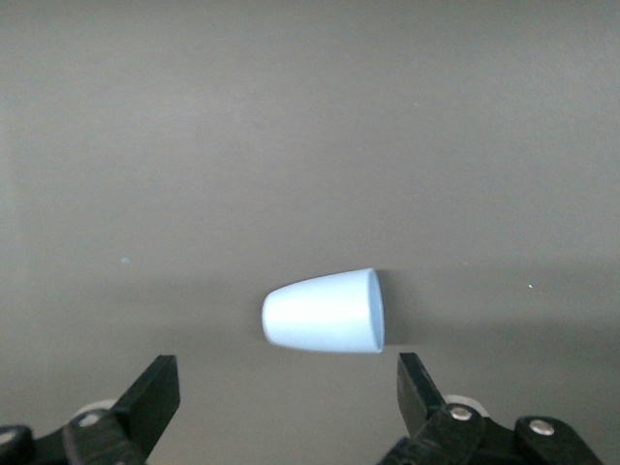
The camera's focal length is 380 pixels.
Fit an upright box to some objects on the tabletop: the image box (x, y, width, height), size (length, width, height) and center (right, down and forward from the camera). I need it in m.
white cup: [263, 268, 122, 85]; [0.113, 0.067, 0.077]; [0.012, 0.074, 0.364] m

